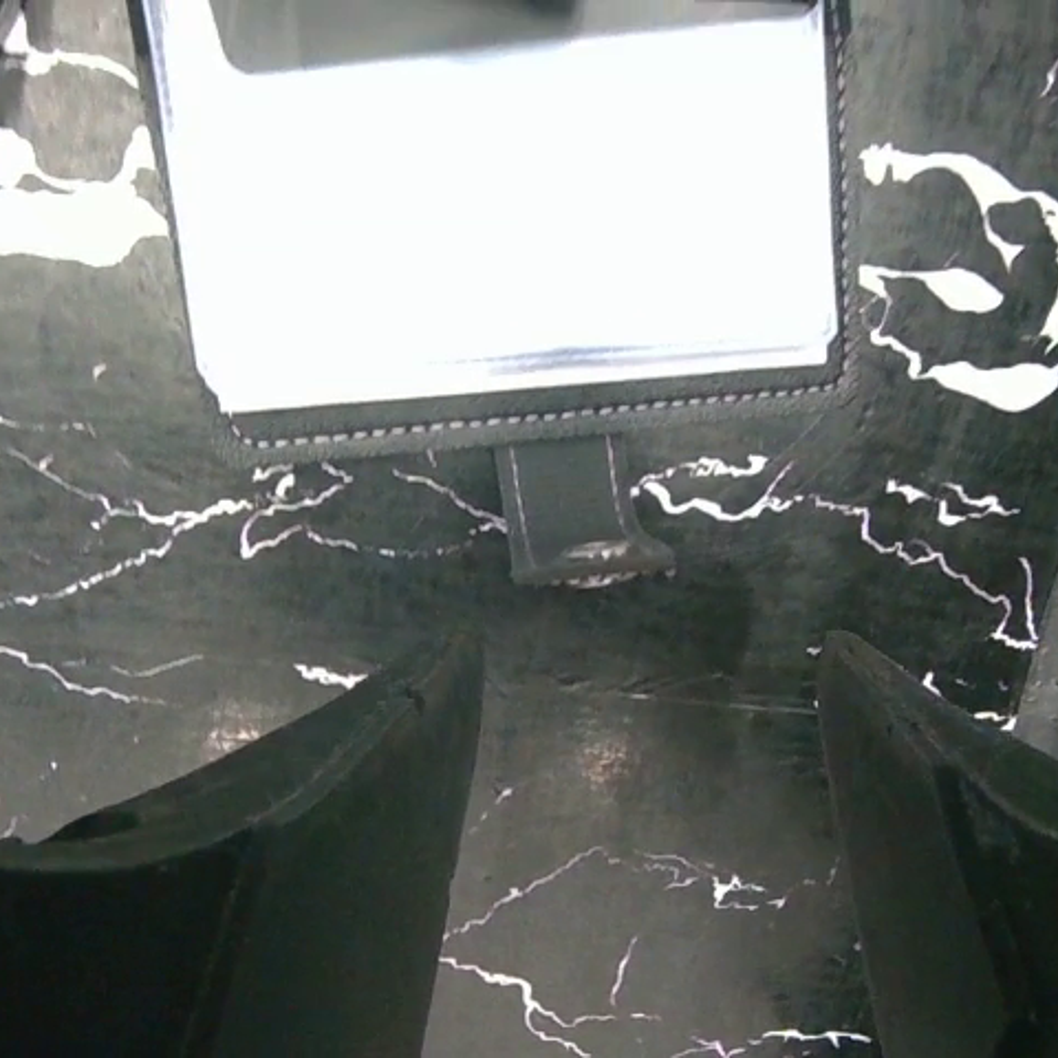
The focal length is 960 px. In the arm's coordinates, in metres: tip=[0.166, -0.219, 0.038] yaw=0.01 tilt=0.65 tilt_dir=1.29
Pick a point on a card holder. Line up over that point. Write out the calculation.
Card holder: pixel (375, 351)
Spot straight below the gripper: (618, 605)
Offset right in the image ≈ -0.038 m
Offset up in the image ≈ 0.045 m
Image right, in the arm's axes = (cos(yaw), sin(yaw)) = (cos(0.01), sin(0.01)) = (1.000, 0.010)
Image up, in the arm's axes = (-sin(yaw), cos(yaw)) = (-0.010, 1.000)
Move = offset right × image right + offset up × image up = -0.038 × (1.000, 0.010) + 0.045 × (-0.010, 1.000) = (-0.038, 0.045) m
Target = tip + move = (0.166, -0.219) + (-0.038, 0.045) = (0.128, -0.174) m
Distance to move = √((-0.038)² + 0.045²) = 0.059 m
Lined up before moving (within 0.02 m)? 0.059 ≥ 0.02, so no
